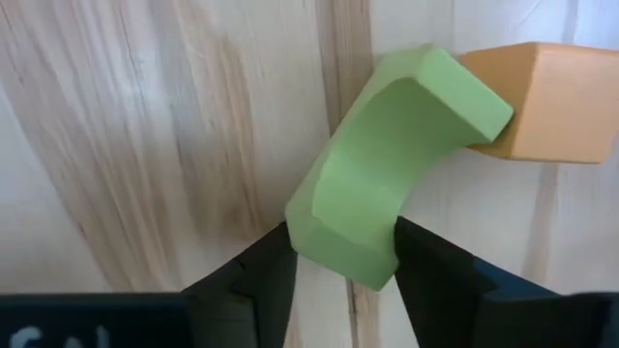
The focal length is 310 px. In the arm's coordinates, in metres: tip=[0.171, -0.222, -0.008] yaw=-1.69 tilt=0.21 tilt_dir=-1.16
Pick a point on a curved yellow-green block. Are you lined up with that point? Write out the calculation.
Curved yellow-green block: pixel (388, 184)
Spot straight below the gripper: (341, 231)
Error right in the picture ≈ 0.009 m
Error up in the picture ≈ 0.021 m
Picture right, in the arm's axes = (cos(yaw), sin(yaw)) = (cos(-1.69), sin(-1.69)) = (-0.119, -0.993)
Picture up, in the arm's axes = (-sin(yaw), cos(yaw)) = (0.993, -0.119)
Move = error right × picture right + error up × picture up = 0.009 × (-0.119, -0.993) + 0.021 × (0.993, -0.119) = (0.020, -0.011) m
Goal = tip + move = (0.171, -0.222) + (0.020, -0.011) = (0.191, -0.233) m
Length of the move = √(0.020² + (-0.011)²) = 0.023 m
Lined up (within 0.02 m)? 0.023 ≥ 0.02, so no
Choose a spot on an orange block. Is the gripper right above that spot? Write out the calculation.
Orange block: pixel (546, 101)
Spot straight below the gripper: (341, 231)
Error right in the picture ≈ 0.043 m
Error up in the picture ≈ 0.044 m
Picture right, in the arm's axes = (cos(yaw), sin(yaw)) = (cos(-1.69), sin(-1.69)) = (-0.119, -0.993)
Picture up, in the arm's axes = (-sin(yaw), cos(yaw)) = (0.993, -0.119)
Move = error right × picture right + error up × picture up = 0.043 × (-0.119, -0.993) + 0.044 × (0.993, -0.119) = (0.039, -0.048) m
Goal = tip + move = (0.171, -0.222) + (0.039, -0.048) = (0.210, -0.270) m
Length of the move = √(0.039² + (-0.048)²) = 0.062 m
Lined up (within 0.02 m)? 0.062 ≥ 0.02, so no
